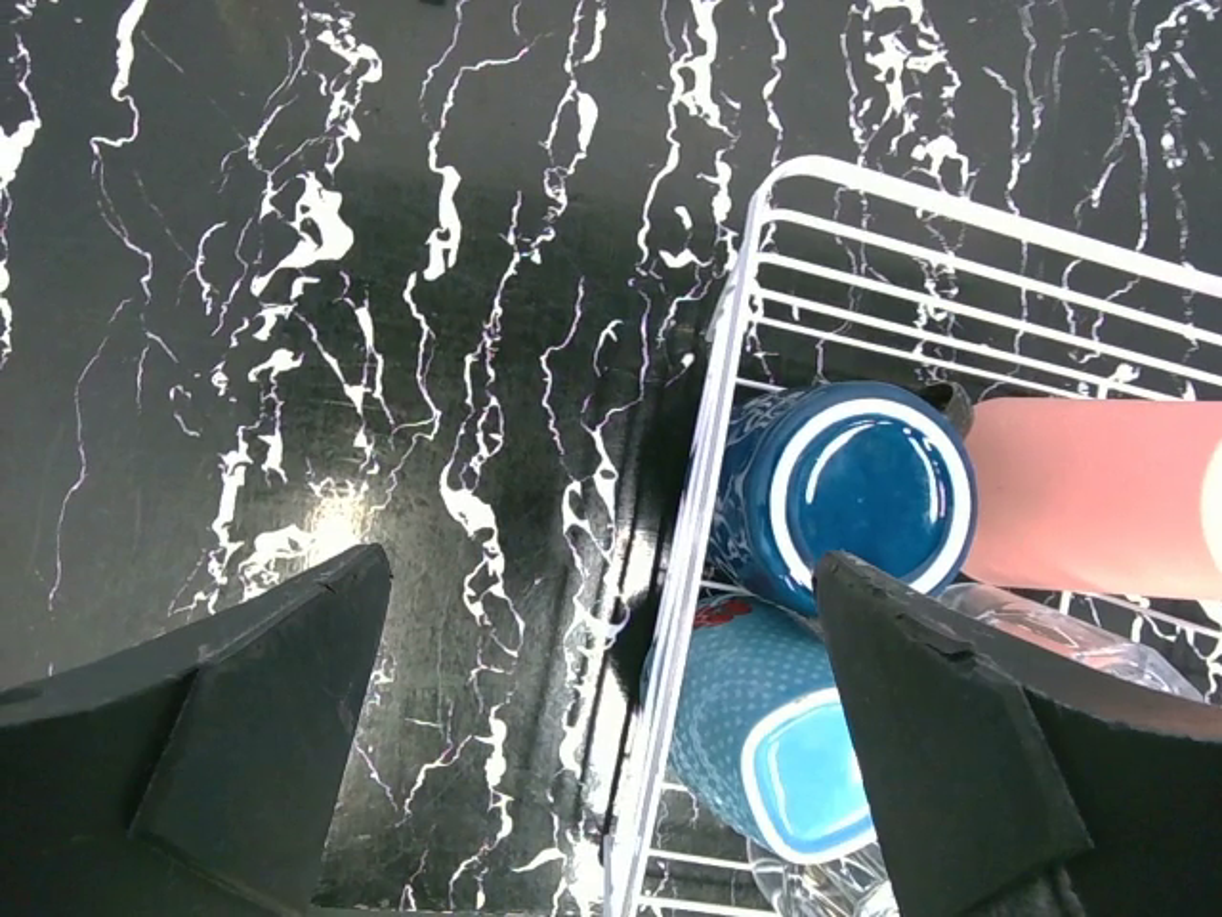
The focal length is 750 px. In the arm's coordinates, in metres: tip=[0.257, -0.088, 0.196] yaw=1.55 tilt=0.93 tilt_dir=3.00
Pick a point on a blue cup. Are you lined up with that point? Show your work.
Blue cup: pixel (760, 746)
Going straight down, the gripper lands at: (538, 530)
Offset right in the image ≈ 0.059 m
Offset up in the image ≈ -0.061 m
Image right, in the arm's axes = (cos(yaw), sin(yaw)) = (cos(1.55), sin(1.55)) = (0.021, 1.000)
Image up, in the arm's axes = (-sin(yaw), cos(yaw)) = (-1.000, 0.021)
Move = offset right × image right + offset up × image up = 0.059 × (0.021, 1.000) + (-0.061) × (-1.000, 0.021) = (0.062, 0.058) m
Target = tip + move = (0.257, -0.088) + (0.062, 0.058) = (0.319, -0.030) m
Distance to move = √(0.062² + 0.058²) = 0.085 m
Lined up (within 0.02 m)? 0.085 ≥ 0.02, so no
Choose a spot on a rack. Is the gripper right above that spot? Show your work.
Rack: pixel (974, 295)
Going straight down, the gripper lands at: (538, 530)
Offset right in the image ≈ 0.218 m
Offset up in the image ≈ 0.121 m
Image right, in the arm's axes = (cos(yaw), sin(yaw)) = (cos(1.55), sin(1.55)) = (0.021, 1.000)
Image up, in the arm's axes = (-sin(yaw), cos(yaw)) = (-1.000, 0.021)
Move = offset right × image right + offset up × image up = 0.218 × (0.021, 1.000) + 0.121 × (-1.000, 0.021) = (-0.116, 0.221) m
Target = tip + move = (0.257, -0.088) + (-0.116, 0.221) = (0.141, 0.133) m
Distance to move = √((-0.116)² + 0.221²) = 0.250 m
Lined up (within 0.02 m)? 0.250 ≥ 0.02, so no
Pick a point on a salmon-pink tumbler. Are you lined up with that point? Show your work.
Salmon-pink tumbler: pixel (1100, 491)
Going straight down, the gripper lands at: (538, 530)
Offset right in the image ≈ 0.183 m
Offset up in the image ≈ 0.018 m
Image right, in the arm's axes = (cos(yaw), sin(yaw)) = (cos(1.55), sin(1.55)) = (0.021, 1.000)
Image up, in the arm's axes = (-sin(yaw), cos(yaw)) = (-1.000, 0.021)
Move = offset right × image right + offset up × image up = 0.183 × (0.021, 1.000) + 0.018 × (-1.000, 0.021) = (-0.014, 0.183) m
Target = tip + move = (0.257, -0.088) + (-0.014, 0.183) = (0.243, 0.095) m
Distance to move = √((-0.014)² + 0.183²) = 0.184 m
Lined up (within 0.02 m)? 0.184 ≥ 0.02, so no
